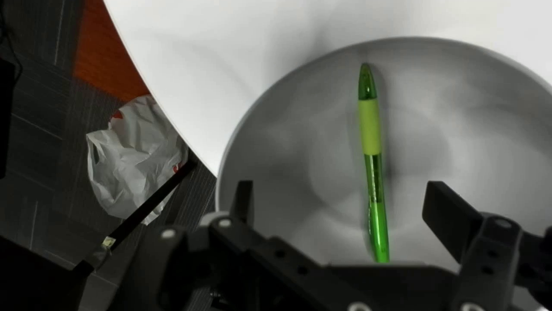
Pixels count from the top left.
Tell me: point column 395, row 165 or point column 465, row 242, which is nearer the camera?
point column 465, row 242
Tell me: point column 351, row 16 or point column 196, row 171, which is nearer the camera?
point column 351, row 16
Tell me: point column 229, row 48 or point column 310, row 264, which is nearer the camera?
point column 310, row 264
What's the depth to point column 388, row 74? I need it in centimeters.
18.0 cm
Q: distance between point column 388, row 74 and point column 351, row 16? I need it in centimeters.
4.0 cm
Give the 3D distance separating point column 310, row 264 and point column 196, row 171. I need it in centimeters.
107.4 cm
